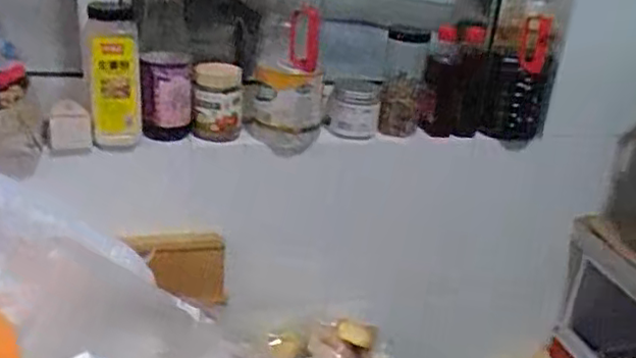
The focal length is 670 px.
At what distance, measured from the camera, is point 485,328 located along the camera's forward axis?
1.48m

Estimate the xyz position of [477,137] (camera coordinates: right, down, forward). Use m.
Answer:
(0.282, -0.074, 1.175)

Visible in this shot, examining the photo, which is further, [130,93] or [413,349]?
[413,349]

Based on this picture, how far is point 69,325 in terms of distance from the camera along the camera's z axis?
0.84 meters

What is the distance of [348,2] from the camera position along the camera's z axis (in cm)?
130.5

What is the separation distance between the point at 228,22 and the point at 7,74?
0.44 m

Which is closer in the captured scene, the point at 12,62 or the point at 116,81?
the point at 116,81

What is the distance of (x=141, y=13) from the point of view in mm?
994

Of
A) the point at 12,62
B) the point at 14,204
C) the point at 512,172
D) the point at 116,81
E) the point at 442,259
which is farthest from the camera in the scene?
the point at 442,259

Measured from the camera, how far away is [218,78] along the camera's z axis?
1025 millimetres

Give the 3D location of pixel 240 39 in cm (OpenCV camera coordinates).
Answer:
(-15.0, -27.0, 131.3)

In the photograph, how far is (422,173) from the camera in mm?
1203

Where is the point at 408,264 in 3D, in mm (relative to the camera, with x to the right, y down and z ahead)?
(189, 180, 1388)

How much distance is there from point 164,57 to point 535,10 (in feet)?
1.83

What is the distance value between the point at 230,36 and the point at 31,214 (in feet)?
2.06

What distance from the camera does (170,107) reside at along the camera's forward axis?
101.1cm

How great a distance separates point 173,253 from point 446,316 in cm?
66.6

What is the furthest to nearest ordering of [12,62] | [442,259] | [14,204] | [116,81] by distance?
[442,259], [12,62], [116,81], [14,204]

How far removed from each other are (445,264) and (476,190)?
0.21 metres

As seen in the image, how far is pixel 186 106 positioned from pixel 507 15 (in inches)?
20.53

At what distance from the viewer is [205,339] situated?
903 mm

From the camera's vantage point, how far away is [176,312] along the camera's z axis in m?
0.88

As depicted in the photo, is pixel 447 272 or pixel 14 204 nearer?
pixel 14 204
